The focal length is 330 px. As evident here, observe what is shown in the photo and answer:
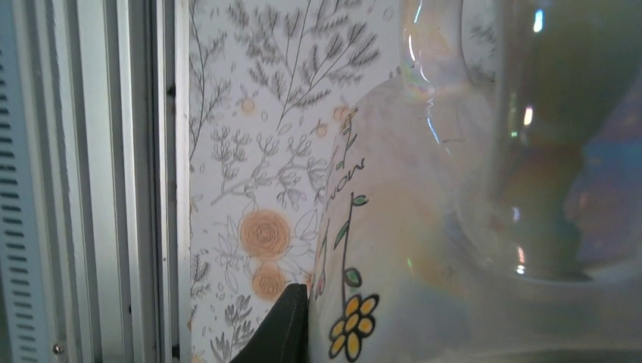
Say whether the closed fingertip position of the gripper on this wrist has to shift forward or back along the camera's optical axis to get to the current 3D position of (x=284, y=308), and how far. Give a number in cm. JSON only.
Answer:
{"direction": "back", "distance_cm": 2.1}

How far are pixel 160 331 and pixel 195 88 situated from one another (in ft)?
0.681

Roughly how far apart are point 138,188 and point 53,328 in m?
0.159

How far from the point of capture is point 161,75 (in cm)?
23.4

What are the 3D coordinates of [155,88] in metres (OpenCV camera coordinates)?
(-0.123, -0.070, 0.237)

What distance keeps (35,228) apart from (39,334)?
0.101 meters

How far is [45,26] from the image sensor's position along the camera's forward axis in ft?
0.759

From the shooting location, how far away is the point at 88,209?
0.844ft

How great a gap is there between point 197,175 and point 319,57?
0.404 feet

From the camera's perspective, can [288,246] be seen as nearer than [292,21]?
No

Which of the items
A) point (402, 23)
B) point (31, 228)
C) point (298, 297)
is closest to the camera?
point (298, 297)

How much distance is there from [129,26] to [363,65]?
165mm

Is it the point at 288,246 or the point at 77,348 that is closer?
the point at 288,246

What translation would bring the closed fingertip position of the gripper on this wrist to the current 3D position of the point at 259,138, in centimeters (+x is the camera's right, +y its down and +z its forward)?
(-4.7, -6.7, 13.7)

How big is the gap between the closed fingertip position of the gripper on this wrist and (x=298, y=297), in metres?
0.019

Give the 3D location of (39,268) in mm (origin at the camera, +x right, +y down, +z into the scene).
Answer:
(-239, 71, 272)

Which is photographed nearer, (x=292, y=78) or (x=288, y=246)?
(x=292, y=78)

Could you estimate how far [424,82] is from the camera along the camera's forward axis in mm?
201

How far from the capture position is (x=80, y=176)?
0.830ft

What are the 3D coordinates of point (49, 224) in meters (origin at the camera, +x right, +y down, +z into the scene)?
(-0.223, 0.033, 0.263)

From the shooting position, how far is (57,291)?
275mm

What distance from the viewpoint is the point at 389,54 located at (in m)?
0.210

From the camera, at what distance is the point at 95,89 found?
236 mm

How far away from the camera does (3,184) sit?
0.855ft

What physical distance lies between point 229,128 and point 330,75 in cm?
8.1

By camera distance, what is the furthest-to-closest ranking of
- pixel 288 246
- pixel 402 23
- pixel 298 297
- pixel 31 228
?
pixel 31 228 → pixel 288 246 → pixel 402 23 → pixel 298 297

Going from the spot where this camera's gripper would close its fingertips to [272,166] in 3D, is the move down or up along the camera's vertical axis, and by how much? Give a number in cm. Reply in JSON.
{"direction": "up", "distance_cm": 4.7}
